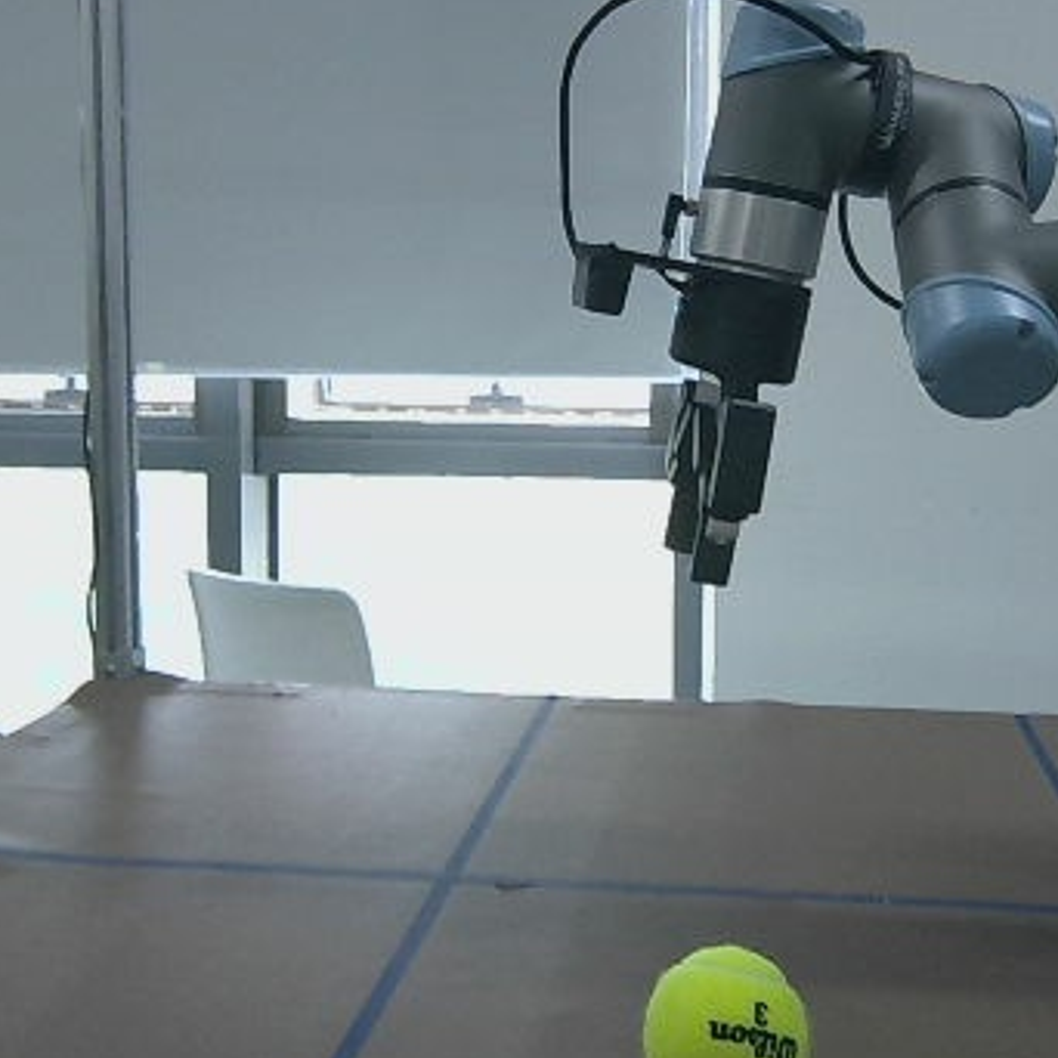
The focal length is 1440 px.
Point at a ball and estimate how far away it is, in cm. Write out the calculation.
Location: (725, 1034)
Edge pixels: (645, 1034), (805, 1018)
Size in pixels = √((805 − 645)² + (1034 − 1018)²) = 161 px
True size ≈ 6.6 cm
Distance from the camera = focal length × true size / size in pixels = 1440 × 6.6 / 161 = 59.0 cm
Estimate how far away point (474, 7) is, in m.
2.385
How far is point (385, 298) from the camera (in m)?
2.442
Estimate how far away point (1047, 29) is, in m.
2.295
